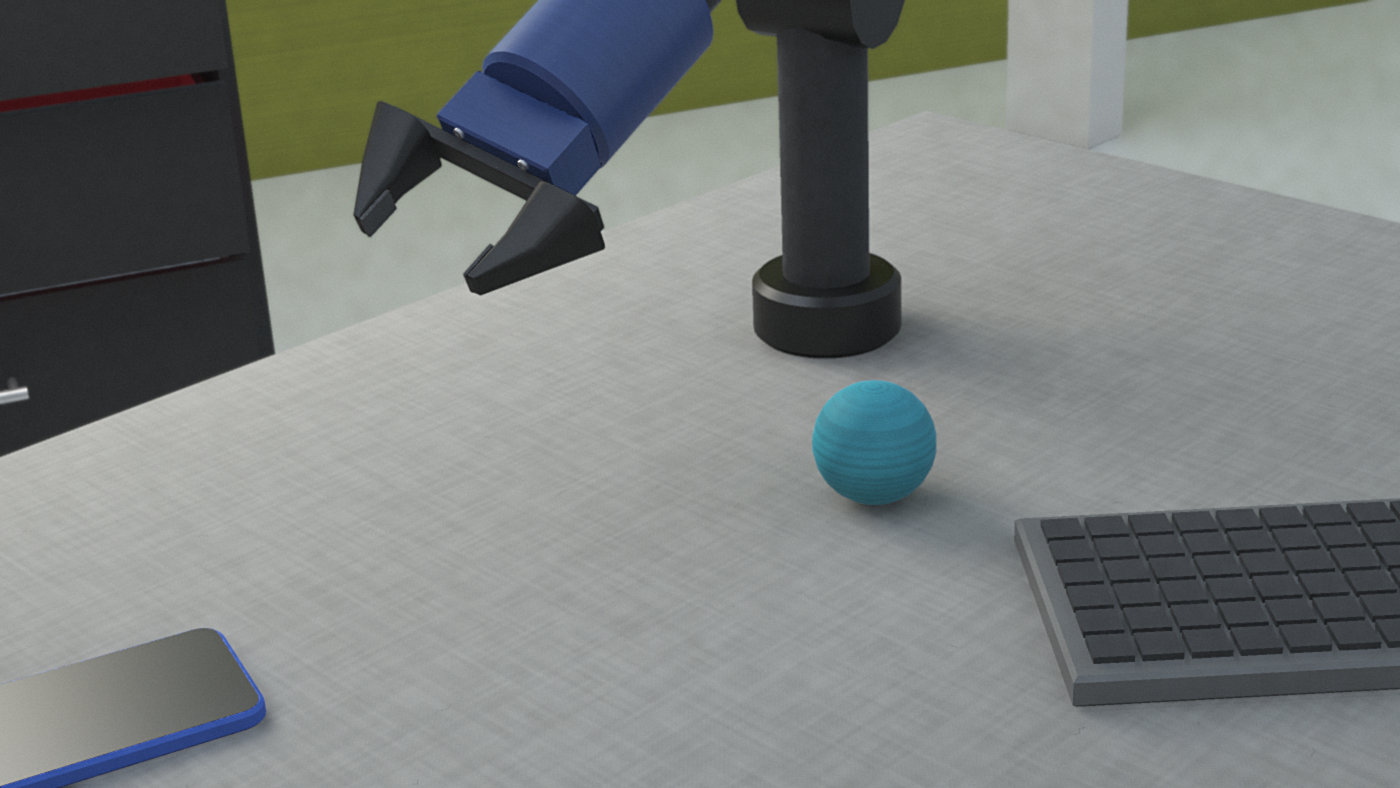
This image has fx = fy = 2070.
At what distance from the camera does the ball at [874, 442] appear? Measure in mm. 916
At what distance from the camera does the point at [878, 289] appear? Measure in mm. 1094
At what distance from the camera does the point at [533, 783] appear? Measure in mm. 765
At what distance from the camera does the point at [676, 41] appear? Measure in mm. 846
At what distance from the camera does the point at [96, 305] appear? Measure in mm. 1788
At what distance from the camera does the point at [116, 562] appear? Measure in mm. 930
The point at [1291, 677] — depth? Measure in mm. 790
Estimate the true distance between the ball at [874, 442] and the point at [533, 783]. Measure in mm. 239
